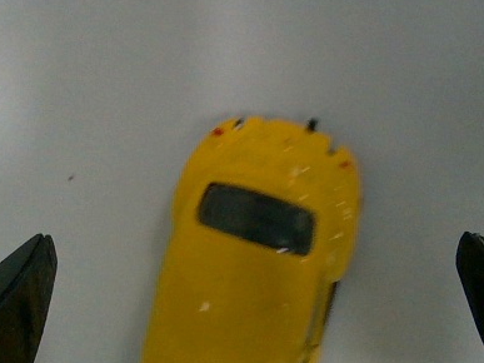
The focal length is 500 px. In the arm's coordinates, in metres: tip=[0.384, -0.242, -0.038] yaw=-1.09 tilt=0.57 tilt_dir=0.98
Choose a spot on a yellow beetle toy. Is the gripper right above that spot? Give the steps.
Yellow beetle toy: pixel (250, 306)
Spot straight below the gripper: (248, 236)
Offset right in the picture ~ 0.001 m
Offset up in the picture ~ -0.014 m
Picture right, in the arm's axes = (cos(yaw), sin(yaw)) = (cos(-1.09), sin(-1.09)) = (0.462, -0.887)
Picture up, in the arm's axes = (-sin(yaw), cos(yaw)) = (0.887, 0.462)
Move = offset right * picture right + offset up * picture up = 0.001 * (0.462, -0.887) + (-0.014) * (0.887, 0.462) = (-0.012, -0.007) m
Target = tip + move = (0.384, -0.242) + (-0.012, -0.007) = (0.372, -0.249) m
Length of the move = sqrt((-0.012)**2 + (-0.007)**2) = 0.014 m
Lined up (within 0.02 m)? 0.014 < 0.02, so yes
